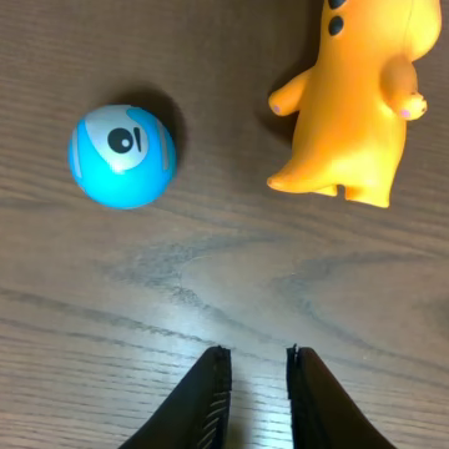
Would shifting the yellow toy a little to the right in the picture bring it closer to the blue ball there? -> no
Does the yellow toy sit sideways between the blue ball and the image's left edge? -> no
